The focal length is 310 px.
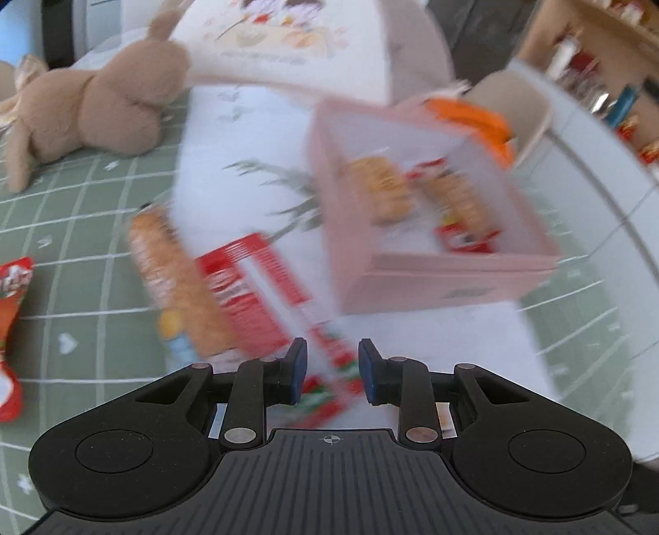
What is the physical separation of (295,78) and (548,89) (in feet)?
3.738

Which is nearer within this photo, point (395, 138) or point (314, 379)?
point (314, 379)

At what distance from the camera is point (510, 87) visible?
93.0 cm

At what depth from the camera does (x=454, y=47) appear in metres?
1.272

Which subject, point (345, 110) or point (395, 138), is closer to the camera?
point (345, 110)

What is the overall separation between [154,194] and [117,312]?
4.62 inches

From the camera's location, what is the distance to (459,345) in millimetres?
222

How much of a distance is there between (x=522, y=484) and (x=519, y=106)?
132.0 centimetres

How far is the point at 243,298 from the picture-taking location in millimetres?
193

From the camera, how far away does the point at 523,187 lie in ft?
1.397

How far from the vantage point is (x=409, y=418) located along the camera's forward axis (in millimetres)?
68

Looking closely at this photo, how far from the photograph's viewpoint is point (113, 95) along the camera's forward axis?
0.204 m

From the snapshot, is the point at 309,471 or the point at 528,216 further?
the point at 528,216

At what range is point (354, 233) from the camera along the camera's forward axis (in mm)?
189

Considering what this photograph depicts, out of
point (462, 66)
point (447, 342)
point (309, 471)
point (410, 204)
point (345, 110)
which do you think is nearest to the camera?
point (309, 471)

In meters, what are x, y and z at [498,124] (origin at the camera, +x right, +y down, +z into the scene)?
(0.235, -0.207, 0.349)

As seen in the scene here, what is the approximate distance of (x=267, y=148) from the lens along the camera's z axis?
0.306 metres

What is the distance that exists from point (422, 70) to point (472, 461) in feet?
2.340

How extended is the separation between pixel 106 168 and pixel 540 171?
132.7cm

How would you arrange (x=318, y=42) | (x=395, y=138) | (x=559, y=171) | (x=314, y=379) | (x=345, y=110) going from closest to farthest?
(x=314, y=379), (x=345, y=110), (x=395, y=138), (x=318, y=42), (x=559, y=171)

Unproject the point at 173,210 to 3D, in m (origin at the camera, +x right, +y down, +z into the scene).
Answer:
(-0.131, -0.052, 0.231)

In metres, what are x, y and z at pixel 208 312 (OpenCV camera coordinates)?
(-0.066, 0.022, 0.159)
